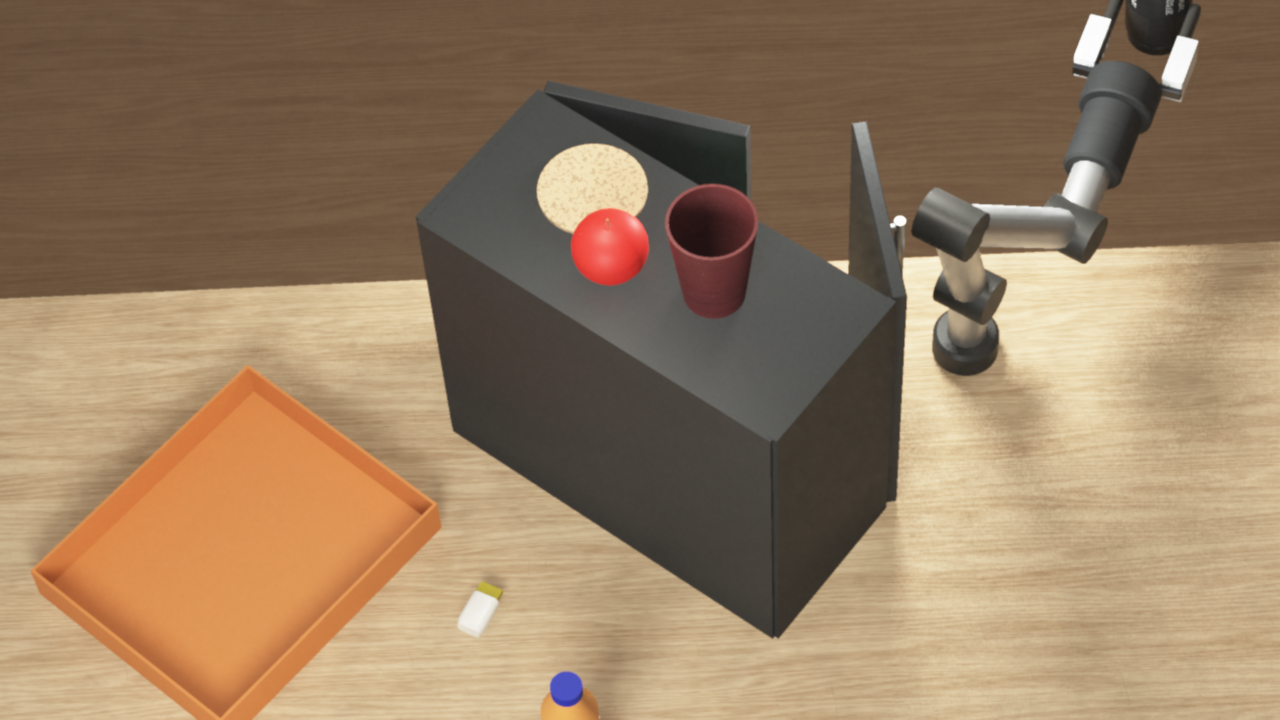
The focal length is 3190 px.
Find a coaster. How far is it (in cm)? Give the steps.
Location: (590, 184)
Endpoints: (538, 199), (643, 172)
Apparent span = sqrt((643 - 538)^2 + (199 - 172)^2) = 108 px
True span ≈ 10.1 cm
Distance from the camera = focal length * true span / apparent span = 3190 * 10.1 / 108 = 298.3 cm
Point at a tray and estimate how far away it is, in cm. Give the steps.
Location: (237, 550)
Endpoints: (125, 661), (346, 437)
Apparent span = sqrt((346 - 125)^2 + (661 - 437)^2) = 315 px
True span ≈ 31.9 cm
Distance from the camera = focal length * true span / apparent span = 3190 * 31.9 / 315 = 323.1 cm
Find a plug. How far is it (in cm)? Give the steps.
Location: (480, 609)
Endpoints: (467, 632), (493, 586)
Apparent span = sqrt((493 - 467)^2 + (632 - 586)^2) = 53 px
True span ≈ 5.4 cm
Distance from the camera = focal length * true span / apparent span = 3190 * 5.4 / 53 = 325.0 cm
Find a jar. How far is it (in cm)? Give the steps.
Location: (1155, 24)
Endpoints: (1126, 28), (1181, 28)
Apparent span = 1181 - 1126 = 55 px
True span ≈ 5.7 cm
Distance from the camera = focal length * true span / apparent span = 3190 * 5.7 / 55 = 330.6 cm
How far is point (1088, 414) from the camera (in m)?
3.240
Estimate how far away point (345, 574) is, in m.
3.172
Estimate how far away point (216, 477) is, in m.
3.239
